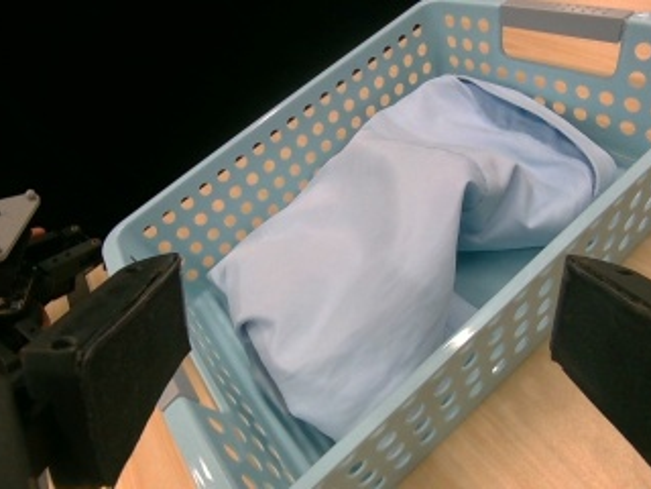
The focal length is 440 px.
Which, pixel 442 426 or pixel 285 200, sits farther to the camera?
pixel 285 200

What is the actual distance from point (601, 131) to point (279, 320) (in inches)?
9.04

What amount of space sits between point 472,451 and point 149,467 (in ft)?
0.596

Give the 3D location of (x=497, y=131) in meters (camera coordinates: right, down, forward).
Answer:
(0.115, -0.076, 0.294)

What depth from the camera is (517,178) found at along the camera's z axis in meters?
0.222

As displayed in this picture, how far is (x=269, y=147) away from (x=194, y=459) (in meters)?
0.207

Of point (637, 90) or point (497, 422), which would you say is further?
point (637, 90)

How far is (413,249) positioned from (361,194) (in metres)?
0.076

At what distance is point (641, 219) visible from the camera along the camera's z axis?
21.0cm

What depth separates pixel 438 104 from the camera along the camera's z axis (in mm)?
317

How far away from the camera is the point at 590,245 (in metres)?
0.190

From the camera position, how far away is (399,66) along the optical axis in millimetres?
333

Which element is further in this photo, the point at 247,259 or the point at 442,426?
the point at 247,259

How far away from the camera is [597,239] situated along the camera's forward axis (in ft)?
0.616

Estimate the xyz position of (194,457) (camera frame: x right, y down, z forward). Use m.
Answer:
(-0.047, 0.076, 0.158)

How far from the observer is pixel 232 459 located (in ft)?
0.546

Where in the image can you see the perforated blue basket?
(548, 306)

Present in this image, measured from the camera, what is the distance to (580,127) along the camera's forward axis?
283mm
